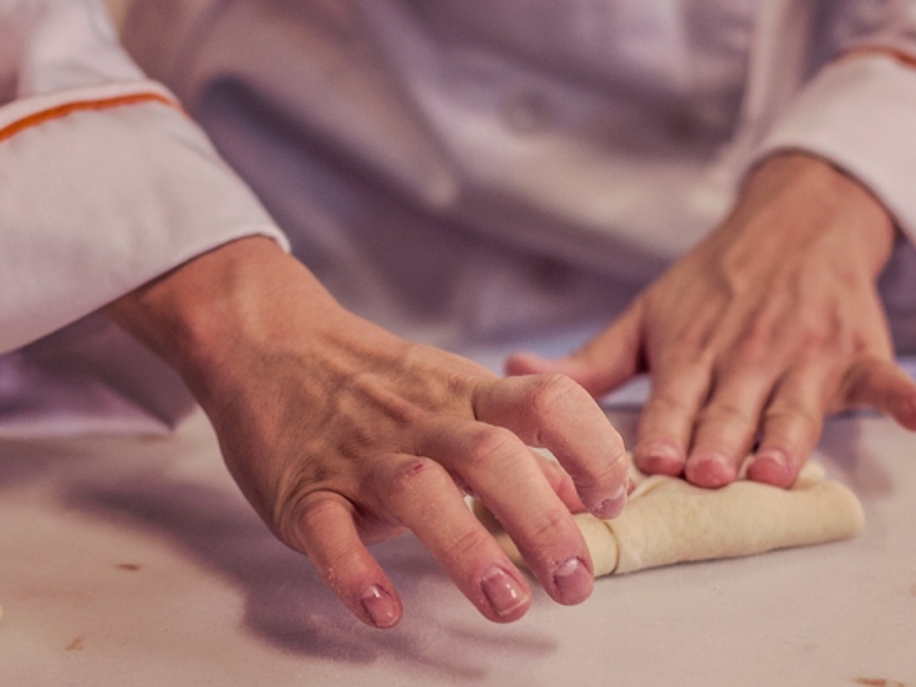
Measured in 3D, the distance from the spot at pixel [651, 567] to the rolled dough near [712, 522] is 25 mm.
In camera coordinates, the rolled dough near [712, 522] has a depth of 471 mm.
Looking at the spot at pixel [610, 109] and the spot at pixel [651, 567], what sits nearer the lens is the spot at pixel [651, 567].
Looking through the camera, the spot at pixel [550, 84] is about 676 mm away.
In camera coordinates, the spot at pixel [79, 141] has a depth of 502 mm.
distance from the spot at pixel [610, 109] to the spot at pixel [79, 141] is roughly 269 mm
